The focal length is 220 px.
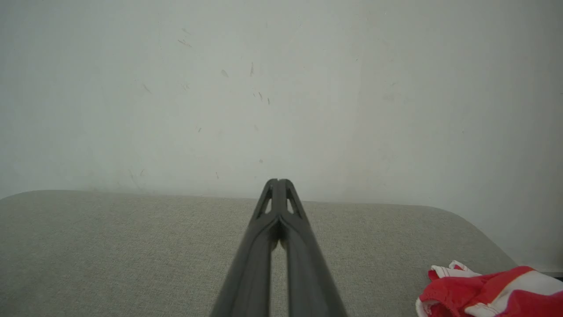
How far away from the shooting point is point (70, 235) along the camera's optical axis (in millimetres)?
332

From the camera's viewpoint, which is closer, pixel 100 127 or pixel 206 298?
pixel 206 298

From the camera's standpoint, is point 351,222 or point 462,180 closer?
point 351,222

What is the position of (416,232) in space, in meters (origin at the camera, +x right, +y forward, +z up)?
(0.227, 0.354, -0.126)

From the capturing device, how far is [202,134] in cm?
53.4

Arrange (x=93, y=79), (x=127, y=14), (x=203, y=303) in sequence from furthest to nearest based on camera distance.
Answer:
(x=93, y=79)
(x=127, y=14)
(x=203, y=303)

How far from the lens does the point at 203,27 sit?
433mm

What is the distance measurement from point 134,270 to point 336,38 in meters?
0.501

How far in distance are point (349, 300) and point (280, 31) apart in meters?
0.454

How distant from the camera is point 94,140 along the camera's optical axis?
0.578 meters

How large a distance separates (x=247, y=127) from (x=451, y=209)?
554 mm

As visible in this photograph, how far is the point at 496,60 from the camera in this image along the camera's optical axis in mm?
404

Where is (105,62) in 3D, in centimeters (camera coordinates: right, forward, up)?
(-39.8, 48.1, 21.6)

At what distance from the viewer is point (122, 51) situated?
0.468 metres

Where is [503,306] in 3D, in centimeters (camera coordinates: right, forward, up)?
(20.6, 18.4, -13.8)

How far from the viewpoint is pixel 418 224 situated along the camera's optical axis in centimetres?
37.5

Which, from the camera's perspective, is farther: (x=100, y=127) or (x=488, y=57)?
(x=100, y=127)

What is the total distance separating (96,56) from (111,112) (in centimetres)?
13.1

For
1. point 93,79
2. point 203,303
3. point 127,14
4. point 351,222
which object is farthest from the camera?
point 93,79

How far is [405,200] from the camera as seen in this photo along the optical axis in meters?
0.547

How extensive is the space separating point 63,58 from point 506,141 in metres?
1.038

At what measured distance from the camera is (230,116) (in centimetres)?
50.5

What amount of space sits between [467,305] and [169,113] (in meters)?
0.606
